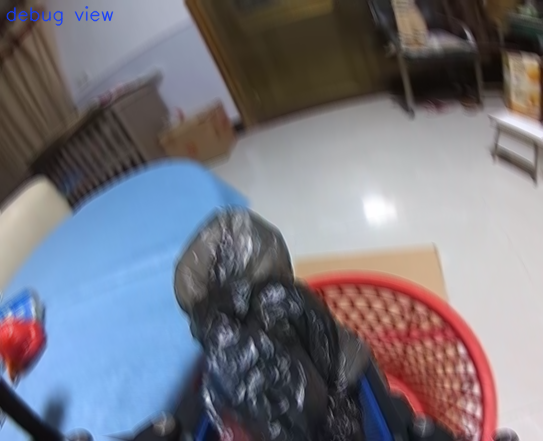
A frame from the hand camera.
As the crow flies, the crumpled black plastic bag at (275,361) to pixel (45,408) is 0.324 m.
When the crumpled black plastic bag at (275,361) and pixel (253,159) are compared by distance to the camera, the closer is the crumpled black plastic bag at (275,361).
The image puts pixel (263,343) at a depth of 0.081 m.
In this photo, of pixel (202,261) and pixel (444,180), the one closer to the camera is pixel (202,261).
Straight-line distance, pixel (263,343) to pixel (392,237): 1.075 m.
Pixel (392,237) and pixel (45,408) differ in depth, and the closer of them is pixel (45,408).
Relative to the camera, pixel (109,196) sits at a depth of 0.653 m.
